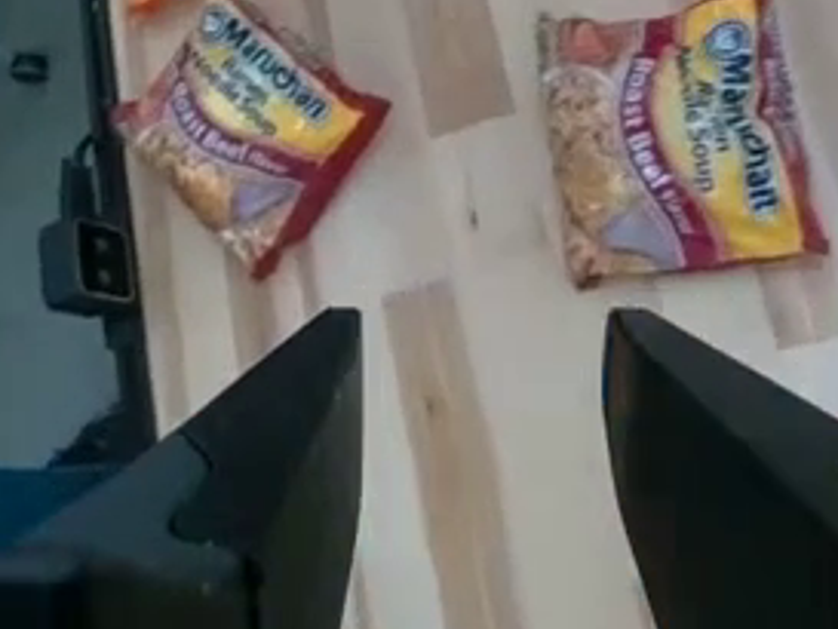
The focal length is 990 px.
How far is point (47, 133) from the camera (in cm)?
172.2
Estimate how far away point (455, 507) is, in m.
0.47
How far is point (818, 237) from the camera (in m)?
0.42
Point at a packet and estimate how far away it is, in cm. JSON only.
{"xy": [670, 105], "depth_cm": 43.8}
